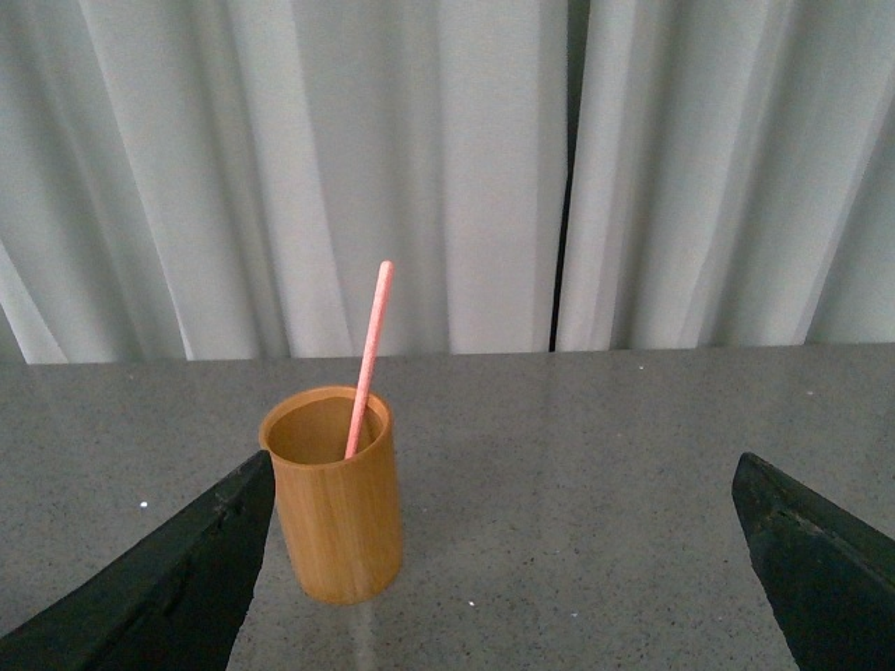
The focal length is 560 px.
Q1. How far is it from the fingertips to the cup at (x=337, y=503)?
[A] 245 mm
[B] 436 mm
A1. [A]

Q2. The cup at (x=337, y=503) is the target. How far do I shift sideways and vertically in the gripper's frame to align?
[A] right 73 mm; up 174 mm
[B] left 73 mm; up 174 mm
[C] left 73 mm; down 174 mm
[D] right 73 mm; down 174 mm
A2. [C]

